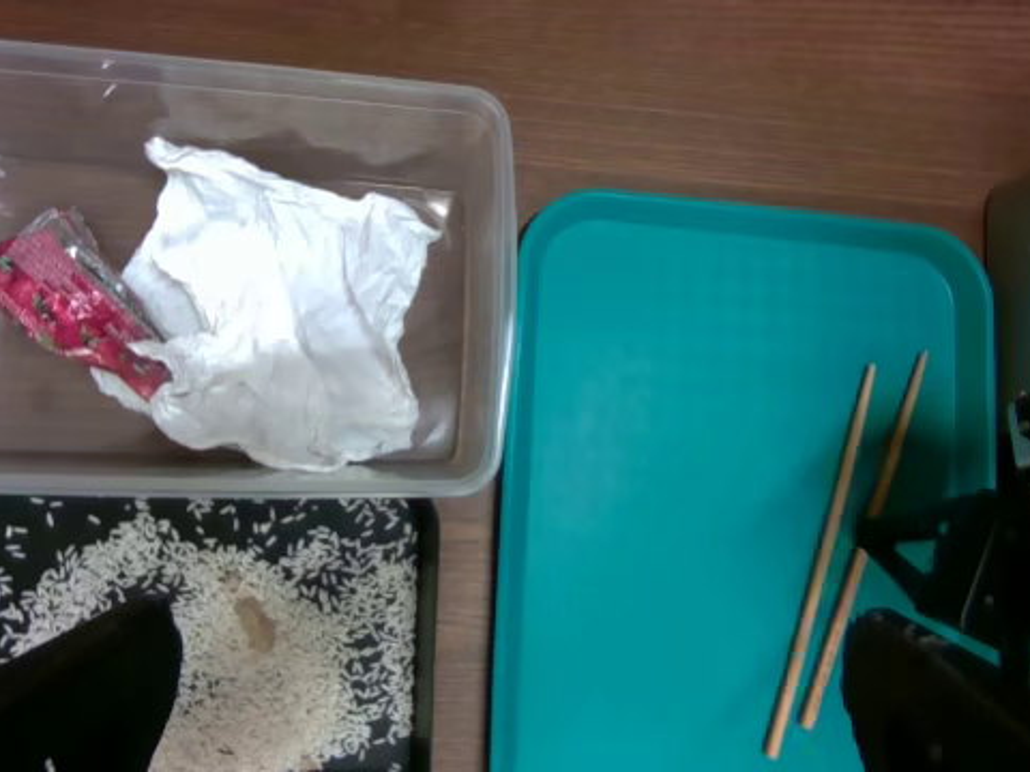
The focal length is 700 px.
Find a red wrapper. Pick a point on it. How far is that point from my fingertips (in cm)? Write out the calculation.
Where the fingertips would meet: at (510, 634), depth ≈ 9.5 cm
Red wrapper: at (52, 286), depth ≈ 34.3 cm
Ahead = object depth - fingertip depth = 34.3 - 9.5 = 24.8 cm
Right of the fingertips ≈ -22.9 cm
Down from the fingertips ≈ -8.4 cm
Total distance = sqrt(ahead^2 + right^2 + down^2) = sqrt(24.8^2 + (-22.9)^2 + (-8.4)^2) = 34.8 cm
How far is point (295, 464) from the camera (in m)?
0.34
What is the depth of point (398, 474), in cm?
34.1
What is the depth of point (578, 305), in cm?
41.6
